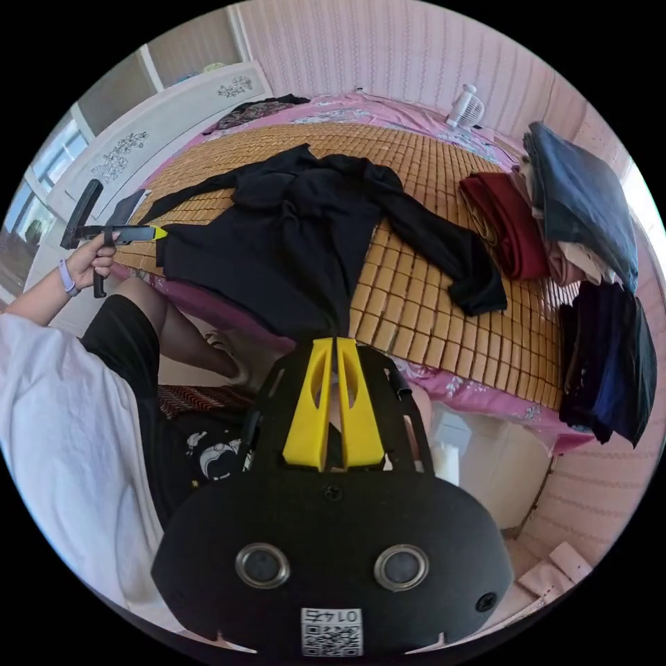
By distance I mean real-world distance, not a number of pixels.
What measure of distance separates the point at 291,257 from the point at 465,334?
42.3cm

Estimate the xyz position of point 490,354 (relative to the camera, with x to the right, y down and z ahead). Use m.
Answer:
(0.346, 0.035, 0.346)

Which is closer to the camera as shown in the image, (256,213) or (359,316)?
(359,316)

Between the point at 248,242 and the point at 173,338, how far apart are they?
57.6 centimetres

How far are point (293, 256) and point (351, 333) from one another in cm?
22.3

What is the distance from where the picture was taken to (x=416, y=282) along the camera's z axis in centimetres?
40.0

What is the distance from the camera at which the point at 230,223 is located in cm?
48.9

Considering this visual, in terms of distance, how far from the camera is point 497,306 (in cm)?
34.9

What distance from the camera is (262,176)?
20.22 inches

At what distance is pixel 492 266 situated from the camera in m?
0.34

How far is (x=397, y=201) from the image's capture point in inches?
17.06

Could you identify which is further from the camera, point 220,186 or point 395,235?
point 220,186

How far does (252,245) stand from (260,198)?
0.20 m

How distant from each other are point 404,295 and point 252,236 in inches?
16.59

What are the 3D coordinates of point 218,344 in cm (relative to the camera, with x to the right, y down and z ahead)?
(-67.2, 3.7, 102.9)

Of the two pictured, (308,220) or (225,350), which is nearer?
(308,220)

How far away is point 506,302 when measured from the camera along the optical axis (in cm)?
35.0

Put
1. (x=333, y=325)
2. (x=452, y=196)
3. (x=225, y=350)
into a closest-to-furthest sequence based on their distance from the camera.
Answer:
1. (x=333, y=325)
2. (x=452, y=196)
3. (x=225, y=350)

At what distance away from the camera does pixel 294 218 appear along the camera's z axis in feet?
1.50

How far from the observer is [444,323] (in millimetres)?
371

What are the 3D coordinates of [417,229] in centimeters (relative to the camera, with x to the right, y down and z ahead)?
(21.2, -26.8, 41.5)

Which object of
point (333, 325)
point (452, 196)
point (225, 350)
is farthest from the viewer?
point (225, 350)

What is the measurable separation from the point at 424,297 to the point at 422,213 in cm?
25.6
